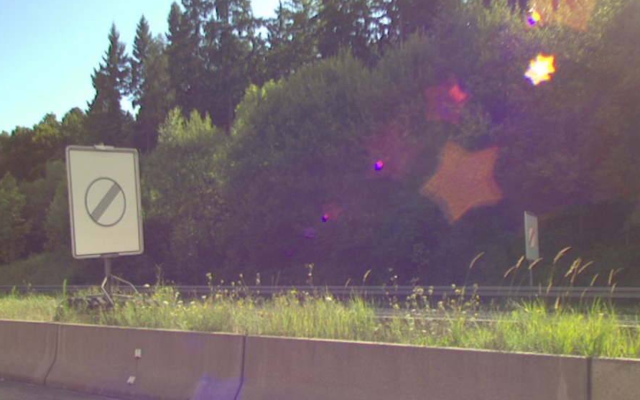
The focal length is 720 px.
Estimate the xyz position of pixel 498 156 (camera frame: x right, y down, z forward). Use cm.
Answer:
(634, -148, 2671)

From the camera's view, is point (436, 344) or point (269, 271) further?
point (269, 271)

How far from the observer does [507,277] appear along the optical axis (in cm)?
2918

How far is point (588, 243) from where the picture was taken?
94.5 ft

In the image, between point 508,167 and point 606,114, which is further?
point 508,167

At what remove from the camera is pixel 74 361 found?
369 inches

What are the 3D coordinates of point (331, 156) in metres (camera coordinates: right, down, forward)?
(0.44, -1.78, 31.25)

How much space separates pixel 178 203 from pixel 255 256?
6.49m

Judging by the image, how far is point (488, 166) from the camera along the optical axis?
27.2 meters

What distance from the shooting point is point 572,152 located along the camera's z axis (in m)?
29.6

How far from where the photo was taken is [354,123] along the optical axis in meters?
32.5

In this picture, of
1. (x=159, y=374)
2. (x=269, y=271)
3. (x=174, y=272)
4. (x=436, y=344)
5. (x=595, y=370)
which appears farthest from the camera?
(x=174, y=272)

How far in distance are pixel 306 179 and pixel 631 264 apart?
13041 millimetres

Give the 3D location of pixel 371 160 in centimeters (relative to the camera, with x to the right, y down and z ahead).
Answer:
(209, -158, 3044)

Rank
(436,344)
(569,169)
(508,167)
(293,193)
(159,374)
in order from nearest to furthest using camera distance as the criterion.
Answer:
(436,344) → (159,374) → (569,169) → (508,167) → (293,193)

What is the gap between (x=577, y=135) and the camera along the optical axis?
2899 centimetres

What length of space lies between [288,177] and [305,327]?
24.6 metres

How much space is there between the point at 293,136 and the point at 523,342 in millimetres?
27730

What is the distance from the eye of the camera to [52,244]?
53.2 m

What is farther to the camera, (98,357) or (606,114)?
(606,114)

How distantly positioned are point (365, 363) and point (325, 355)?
0.47 m

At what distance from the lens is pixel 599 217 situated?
28051mm

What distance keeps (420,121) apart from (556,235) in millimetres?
6836
